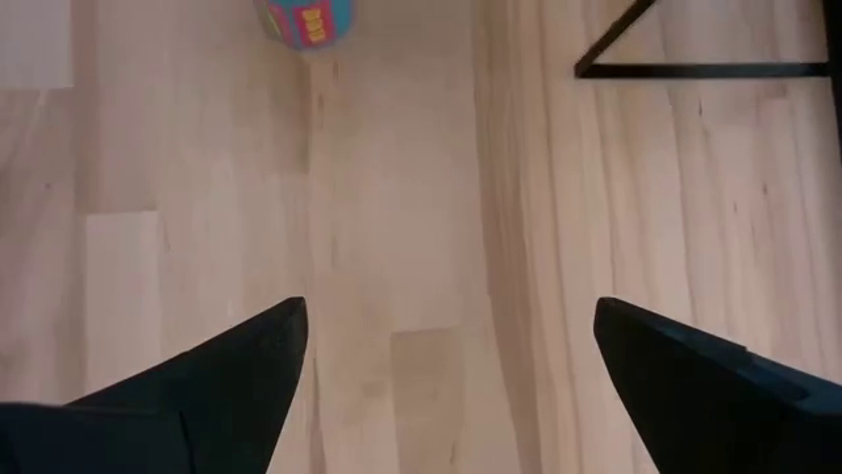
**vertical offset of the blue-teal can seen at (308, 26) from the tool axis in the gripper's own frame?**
Up 3.4 inches

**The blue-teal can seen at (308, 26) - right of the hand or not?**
No

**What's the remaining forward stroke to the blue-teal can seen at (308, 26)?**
About 7.3 inches

